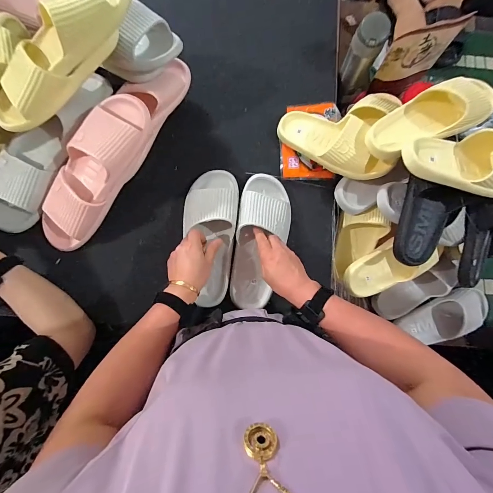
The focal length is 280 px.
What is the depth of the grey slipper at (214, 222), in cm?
54.7
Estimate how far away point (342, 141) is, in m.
0.544
